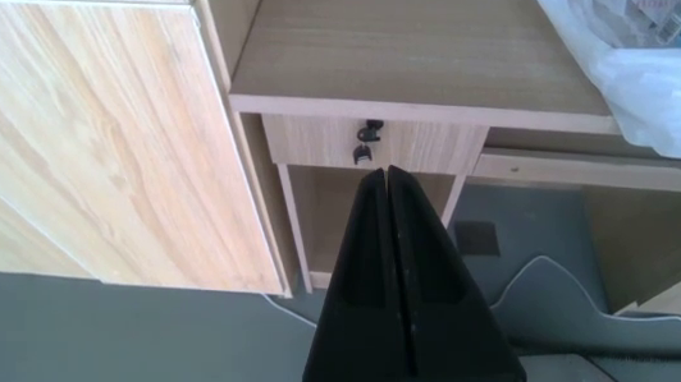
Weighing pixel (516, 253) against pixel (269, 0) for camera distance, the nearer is pixel (269, 0).
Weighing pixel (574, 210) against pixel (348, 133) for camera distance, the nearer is pixel (348, 133).
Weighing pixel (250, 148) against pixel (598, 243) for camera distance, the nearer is pixel (250, 148).
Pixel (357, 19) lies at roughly 542 millimeters from the camera.
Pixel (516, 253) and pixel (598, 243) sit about 211 millimeters from each other.
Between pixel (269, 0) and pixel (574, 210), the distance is 1009 millimeters.
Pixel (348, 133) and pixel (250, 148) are 137 millimeters apart.
